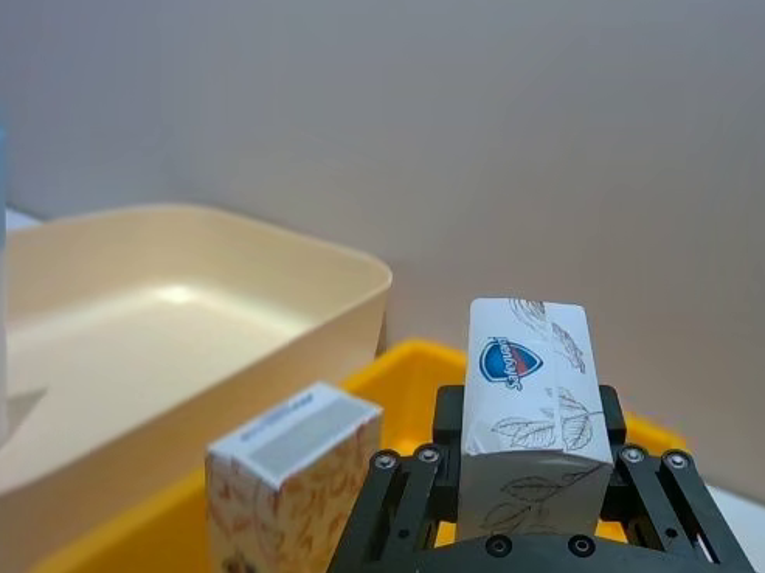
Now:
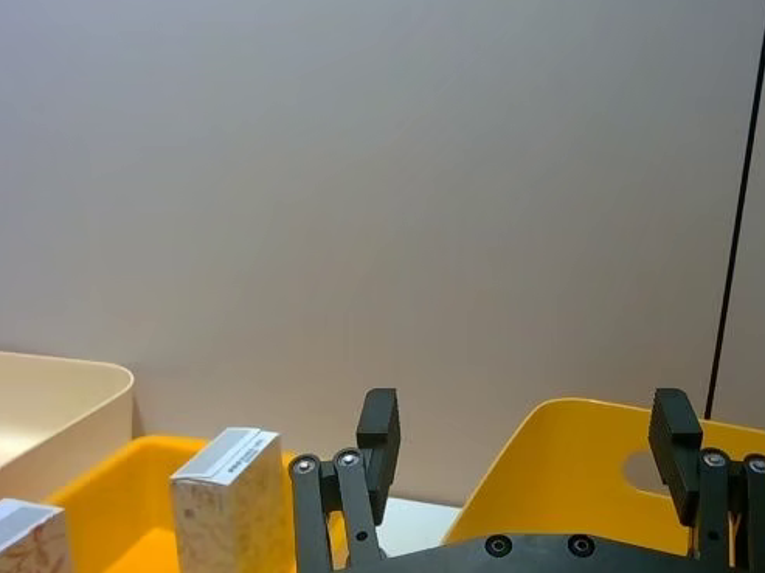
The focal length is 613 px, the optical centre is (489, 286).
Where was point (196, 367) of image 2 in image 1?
[454, 274]
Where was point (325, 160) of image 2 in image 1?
[663, 54]
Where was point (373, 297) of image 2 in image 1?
[683, 229]
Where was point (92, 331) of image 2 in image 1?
[352, 218]
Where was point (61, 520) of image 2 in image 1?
[379, 422]
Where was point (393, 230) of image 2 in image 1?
[731, 151]
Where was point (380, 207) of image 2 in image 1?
[722, 120]
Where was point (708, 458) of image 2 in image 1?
on the gripper
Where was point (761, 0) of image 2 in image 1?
out of view
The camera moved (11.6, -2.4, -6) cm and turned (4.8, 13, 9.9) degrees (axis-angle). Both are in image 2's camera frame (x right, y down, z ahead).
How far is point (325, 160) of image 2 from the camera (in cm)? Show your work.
Same point in image 1: (663, 54)
Lens distortion: small
With the camera's turn undone = (663, 54) rotated by (-4.8, -13, -9.9) degrees = (482, 104)
Disparity in x = 482 - 325 = 157 px
Pixels from centre = 482 - 489 = -7 px
Depth = (focal length · move right - pixels from centre · move ahead) / disparity = (613 · 11.6 - (-7) · (-6)) / 157 = (7110.8 - 42) / 157 = 7068.8 / 157 = 45.0 cm
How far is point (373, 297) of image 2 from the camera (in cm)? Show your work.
Same point in image 1: (683, 229)
Lens distortion: small
With the camera's turn undone = (683, 229) rotated by (-4.8, -13, -9.9) degrees = (530, 263)
Disparity in x = 530 - 373 = 157 px
Pixels from centre = 530 - 489 = 41 px
Depth = (focal length · move right - pixels from centre · move ahead) / disparity = (613 · 11.6 - 41 · (-6)) / 157 = (7110.8 - (-246)) / 157 = 7356.8 / 157 = 46.9 cm
